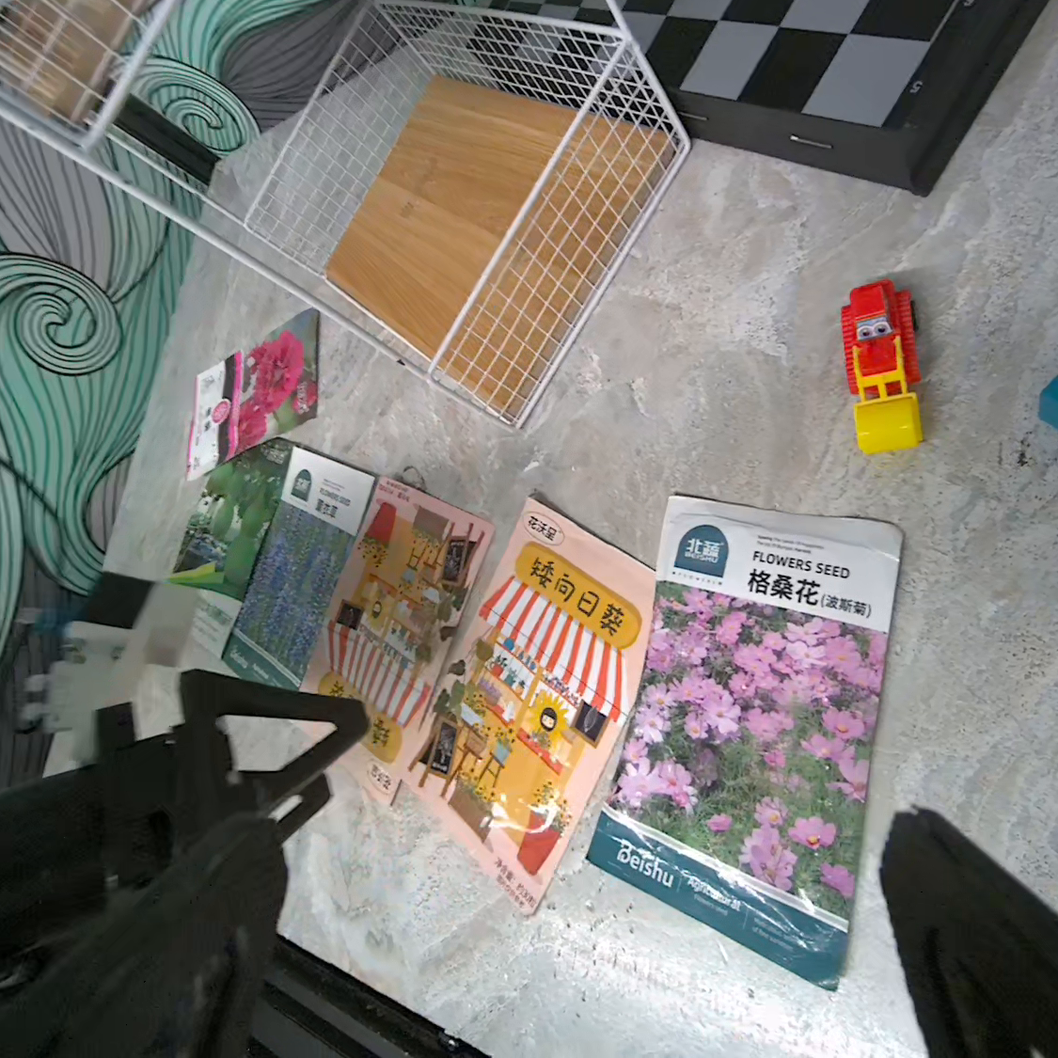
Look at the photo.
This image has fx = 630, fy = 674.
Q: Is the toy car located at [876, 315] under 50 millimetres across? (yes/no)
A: Yes.
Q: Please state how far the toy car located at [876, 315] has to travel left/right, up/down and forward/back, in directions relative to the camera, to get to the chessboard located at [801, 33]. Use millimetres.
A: Left 14 millimetres / up 145 millimetres / forward 49 millimetres.
